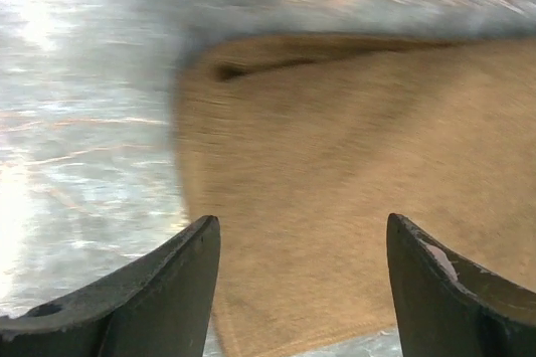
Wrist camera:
the plain brown soft-cloth napkin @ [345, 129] horizontal side vs hand: Right
gripper advance to level with the plain brown soft-cloth napkin: 6.0 centimetres
